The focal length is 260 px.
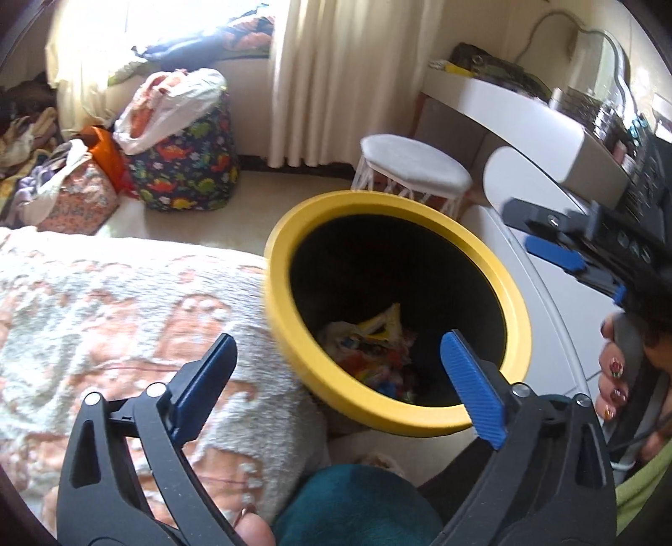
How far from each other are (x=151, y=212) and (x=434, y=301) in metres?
1.24

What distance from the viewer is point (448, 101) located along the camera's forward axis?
77.0 cm

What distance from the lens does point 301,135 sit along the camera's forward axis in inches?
41.79

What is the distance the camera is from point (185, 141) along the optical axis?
2.467 ft

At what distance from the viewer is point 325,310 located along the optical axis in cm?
37.6

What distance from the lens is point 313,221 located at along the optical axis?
256 mm

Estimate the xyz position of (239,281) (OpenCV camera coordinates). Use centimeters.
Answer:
(-9.2, 1.3, 23.5)

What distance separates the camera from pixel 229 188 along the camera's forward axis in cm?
107.7

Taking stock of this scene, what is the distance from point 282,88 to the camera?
0.87 m

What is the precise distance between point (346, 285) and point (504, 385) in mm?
296

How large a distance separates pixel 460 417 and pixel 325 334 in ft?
0.92

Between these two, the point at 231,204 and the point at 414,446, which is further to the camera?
the point at 231,204

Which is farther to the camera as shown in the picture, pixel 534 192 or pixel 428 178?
pixel 428 178

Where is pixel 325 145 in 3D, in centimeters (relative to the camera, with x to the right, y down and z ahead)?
(-4.9, -58.0, 113.1)

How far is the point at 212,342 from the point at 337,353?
220 millimetres

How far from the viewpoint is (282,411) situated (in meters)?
0.18

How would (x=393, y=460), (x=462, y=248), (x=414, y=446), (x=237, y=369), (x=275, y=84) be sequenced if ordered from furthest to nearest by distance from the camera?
(x=275, y=84), (x=414, y=446), (x=393, y=460), (x=462, y=248), (x=237, y=369)

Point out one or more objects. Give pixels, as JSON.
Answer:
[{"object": "fuzzy peach-and-white blanket", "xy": [105, 315]}]
